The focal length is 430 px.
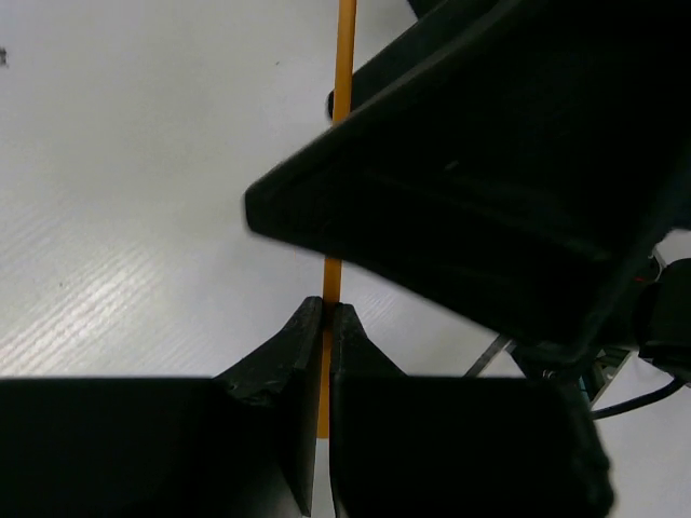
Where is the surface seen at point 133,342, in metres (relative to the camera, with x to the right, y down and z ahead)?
(-0.137, 0.051, 0.271)

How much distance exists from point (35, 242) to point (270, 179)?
0.755ft

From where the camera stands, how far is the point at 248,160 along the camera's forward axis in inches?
11.71

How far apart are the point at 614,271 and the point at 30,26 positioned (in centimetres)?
32.7

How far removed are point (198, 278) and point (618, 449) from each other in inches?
17.73

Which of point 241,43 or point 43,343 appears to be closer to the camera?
point 43,343

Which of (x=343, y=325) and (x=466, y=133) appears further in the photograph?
(x=343, y=325)

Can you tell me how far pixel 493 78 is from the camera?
7.1cm

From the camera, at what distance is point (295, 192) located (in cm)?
9.5

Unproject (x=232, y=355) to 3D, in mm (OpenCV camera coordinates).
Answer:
(-78, 64, 294)

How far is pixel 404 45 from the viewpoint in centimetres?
14.7

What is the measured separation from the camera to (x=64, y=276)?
0.844 feet

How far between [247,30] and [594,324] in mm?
302

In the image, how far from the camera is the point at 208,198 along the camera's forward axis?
0.288 metres

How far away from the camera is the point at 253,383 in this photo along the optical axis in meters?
0.077

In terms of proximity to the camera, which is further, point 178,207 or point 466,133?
point 178,207

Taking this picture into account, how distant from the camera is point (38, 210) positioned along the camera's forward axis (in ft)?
0.827
